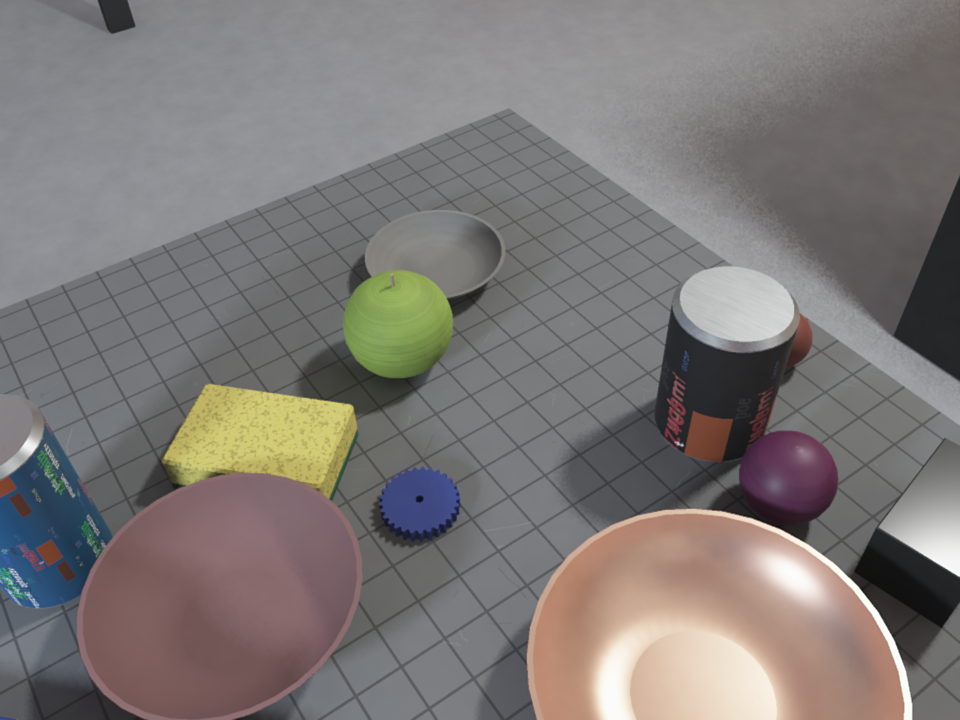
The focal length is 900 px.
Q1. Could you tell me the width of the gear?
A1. 2.0in

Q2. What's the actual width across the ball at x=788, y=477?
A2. 2.1in

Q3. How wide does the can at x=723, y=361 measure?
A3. 2.8in

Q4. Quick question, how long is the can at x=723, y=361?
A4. 4.9in

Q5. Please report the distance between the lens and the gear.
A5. 22.1in

